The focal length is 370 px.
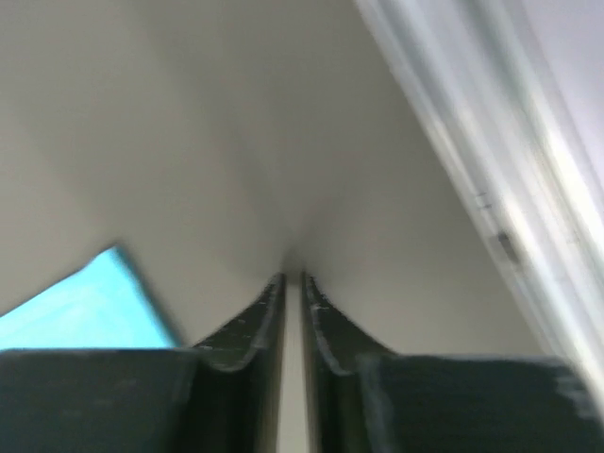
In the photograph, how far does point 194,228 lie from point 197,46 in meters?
0.070

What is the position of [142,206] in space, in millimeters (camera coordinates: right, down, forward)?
(-66, -10, 152)

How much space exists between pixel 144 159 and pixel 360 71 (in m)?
0.089

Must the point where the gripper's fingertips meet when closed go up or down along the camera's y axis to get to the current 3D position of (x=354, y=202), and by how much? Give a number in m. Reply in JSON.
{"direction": "up", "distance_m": 0.031}

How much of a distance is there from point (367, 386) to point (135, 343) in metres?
0.168

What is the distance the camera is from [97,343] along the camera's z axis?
0.567 feet

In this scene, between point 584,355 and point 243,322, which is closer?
point 243,322

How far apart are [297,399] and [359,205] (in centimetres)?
9.6

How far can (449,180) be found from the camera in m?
0.139

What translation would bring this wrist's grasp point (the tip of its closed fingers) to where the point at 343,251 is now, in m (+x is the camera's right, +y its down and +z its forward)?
(0.021, -0.011, 0.001)

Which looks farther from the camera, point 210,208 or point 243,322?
point 210,208

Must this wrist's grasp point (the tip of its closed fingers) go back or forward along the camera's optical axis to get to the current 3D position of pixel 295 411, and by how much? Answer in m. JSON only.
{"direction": "forward", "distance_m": 0.025}

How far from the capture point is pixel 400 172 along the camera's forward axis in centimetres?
13.9

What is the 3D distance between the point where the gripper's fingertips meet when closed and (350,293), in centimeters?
2.6

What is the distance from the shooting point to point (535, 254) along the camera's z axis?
0.148m

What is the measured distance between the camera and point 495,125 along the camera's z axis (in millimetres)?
138

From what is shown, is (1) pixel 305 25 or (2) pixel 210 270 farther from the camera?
(2) pixel 210 270

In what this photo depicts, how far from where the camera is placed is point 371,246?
0.487 ft

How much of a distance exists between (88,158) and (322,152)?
0.308 feet

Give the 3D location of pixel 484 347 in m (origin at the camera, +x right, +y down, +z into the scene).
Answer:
(0.079, 0.051, 0.158)

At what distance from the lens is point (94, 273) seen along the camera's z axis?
163mm

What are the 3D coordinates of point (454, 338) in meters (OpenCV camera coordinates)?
(0.065, 0.047, 0.157)

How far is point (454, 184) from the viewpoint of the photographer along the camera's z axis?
139 mm

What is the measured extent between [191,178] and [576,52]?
14.4 centimetres

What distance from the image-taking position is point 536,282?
0.150 m

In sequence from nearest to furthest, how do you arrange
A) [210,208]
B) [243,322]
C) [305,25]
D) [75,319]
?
[243,322]
[305,25]
[210,208]
[75,319]

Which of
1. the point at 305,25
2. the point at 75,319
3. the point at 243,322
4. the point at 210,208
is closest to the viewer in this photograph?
the point at 243,322
